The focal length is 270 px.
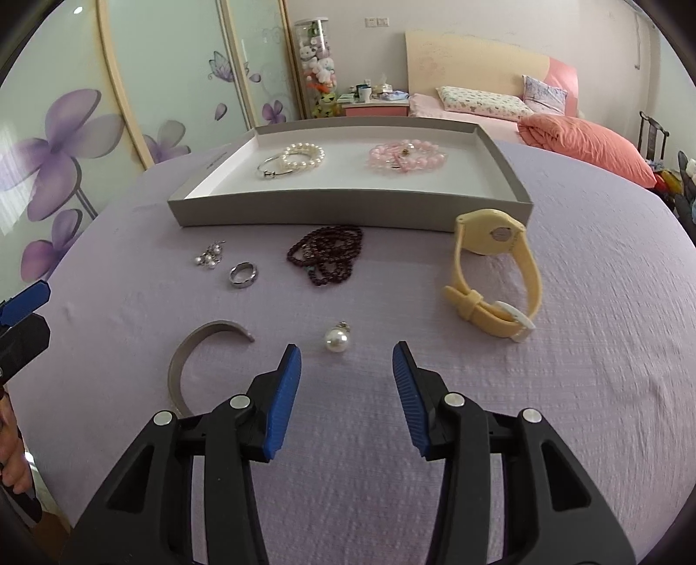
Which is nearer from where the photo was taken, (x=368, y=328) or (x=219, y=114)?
(x=368, y=328)

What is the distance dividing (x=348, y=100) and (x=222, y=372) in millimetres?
1951

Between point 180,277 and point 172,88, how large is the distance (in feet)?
3.533

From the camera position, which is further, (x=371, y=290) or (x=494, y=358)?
(x=371, y=290)

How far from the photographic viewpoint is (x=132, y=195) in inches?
14.38

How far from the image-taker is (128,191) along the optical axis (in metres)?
0.388

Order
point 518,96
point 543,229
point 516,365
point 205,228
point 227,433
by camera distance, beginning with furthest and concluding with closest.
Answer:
point 518,96 > point 205,228 > point 543,229 > point 516,365 > point 227,433

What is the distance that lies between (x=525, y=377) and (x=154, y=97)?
3.966 feet

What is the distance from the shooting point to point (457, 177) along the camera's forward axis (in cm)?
24.2

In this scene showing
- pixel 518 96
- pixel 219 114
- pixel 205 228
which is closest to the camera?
pixel 205 228

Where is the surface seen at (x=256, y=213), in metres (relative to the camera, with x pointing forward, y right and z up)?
(0.209, -0.075, 0.057)

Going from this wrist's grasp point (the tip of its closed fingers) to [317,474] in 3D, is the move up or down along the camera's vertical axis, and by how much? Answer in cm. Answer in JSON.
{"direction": "down", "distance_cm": 5.1}

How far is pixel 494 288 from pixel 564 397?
84 millimetres

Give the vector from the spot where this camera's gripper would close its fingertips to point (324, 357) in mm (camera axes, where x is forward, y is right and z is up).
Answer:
(9, -13, -3)

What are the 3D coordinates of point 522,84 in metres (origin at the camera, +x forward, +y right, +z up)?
(1.292, 1.346, 1.525)

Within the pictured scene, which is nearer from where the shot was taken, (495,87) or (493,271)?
(493,271)

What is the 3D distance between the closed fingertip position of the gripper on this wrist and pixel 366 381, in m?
0.016

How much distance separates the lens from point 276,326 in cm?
15.4

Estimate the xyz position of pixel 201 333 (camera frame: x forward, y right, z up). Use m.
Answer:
(0.149, -0.092, -0.032)

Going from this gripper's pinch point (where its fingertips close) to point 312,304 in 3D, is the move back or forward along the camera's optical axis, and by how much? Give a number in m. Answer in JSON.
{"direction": "forward", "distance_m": 0.033}

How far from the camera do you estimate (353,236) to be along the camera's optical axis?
0.623 ft

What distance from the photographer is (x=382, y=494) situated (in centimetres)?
9.0

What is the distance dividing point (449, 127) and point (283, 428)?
0.367 m

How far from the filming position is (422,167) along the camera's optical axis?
9.90 inches

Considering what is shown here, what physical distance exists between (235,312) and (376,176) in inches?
7.31

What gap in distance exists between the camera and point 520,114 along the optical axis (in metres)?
1.200

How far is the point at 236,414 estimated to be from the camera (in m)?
0.068
